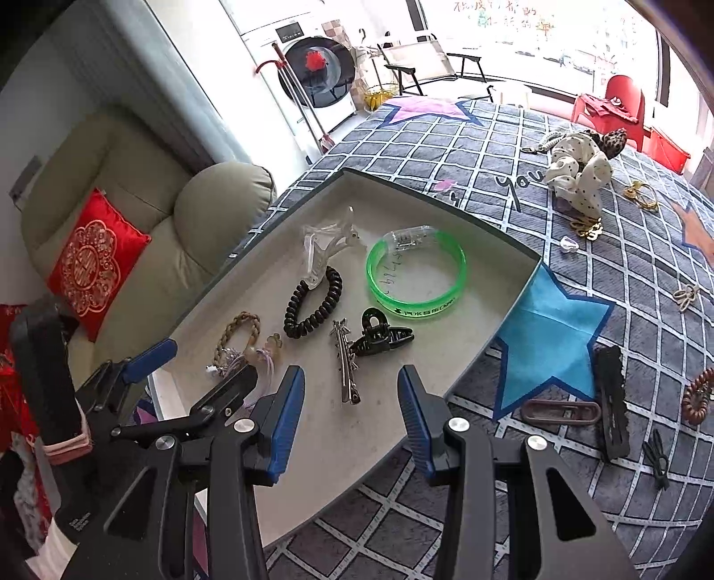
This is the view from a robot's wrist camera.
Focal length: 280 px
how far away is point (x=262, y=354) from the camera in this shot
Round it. It's roughly 0.20 m from the lens.
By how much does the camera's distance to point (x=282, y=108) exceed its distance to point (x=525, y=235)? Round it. Something like 0.75 m.
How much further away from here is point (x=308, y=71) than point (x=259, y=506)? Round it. Close to 0.99 m.
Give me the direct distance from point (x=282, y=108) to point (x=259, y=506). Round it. Roughly 1.29 m.
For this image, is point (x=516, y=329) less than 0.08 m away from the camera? nope
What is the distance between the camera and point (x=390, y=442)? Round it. Estimated at 0.16 m.
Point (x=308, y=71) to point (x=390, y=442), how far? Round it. Estimated: 1.75 m.
